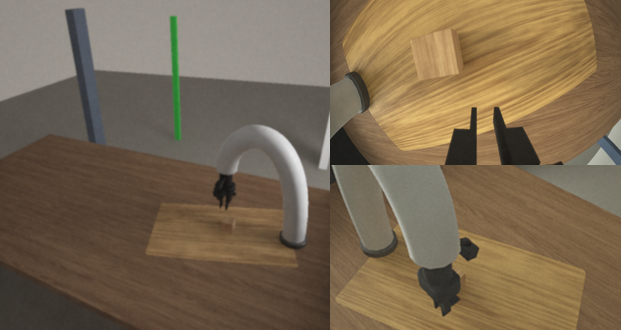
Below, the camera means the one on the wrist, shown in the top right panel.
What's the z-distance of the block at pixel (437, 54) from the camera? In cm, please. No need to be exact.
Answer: 9 centimetres
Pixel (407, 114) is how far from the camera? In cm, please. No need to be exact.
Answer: 16 centimetres
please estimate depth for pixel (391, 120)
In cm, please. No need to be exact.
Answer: 17 centimetres
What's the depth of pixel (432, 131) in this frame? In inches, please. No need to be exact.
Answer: 7 inches
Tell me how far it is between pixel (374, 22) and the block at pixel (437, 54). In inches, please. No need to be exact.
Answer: 6 inches
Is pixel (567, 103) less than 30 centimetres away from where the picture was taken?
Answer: Yes
